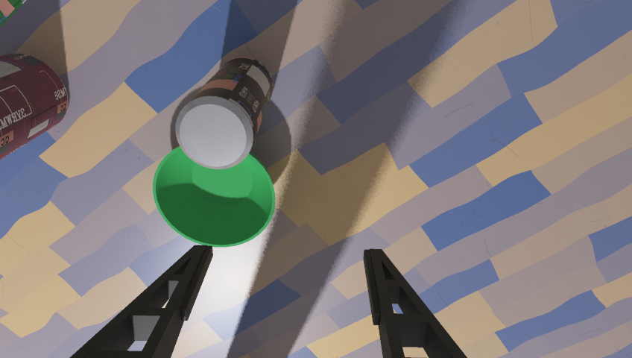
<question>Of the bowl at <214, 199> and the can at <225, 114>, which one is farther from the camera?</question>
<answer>For the can at <225, 114> versus the bowl at <214, 199>, the deeper object is the bowl.</answer>
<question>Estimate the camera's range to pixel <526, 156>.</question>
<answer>The depth of pixel <526, 156> is 43.9 cm.</answer>
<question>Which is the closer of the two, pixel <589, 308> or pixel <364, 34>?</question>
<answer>Depth-wise, of pixel <589, 308> and pixel <364, 34>, the nearer is pixel <364, 34>.</answer>
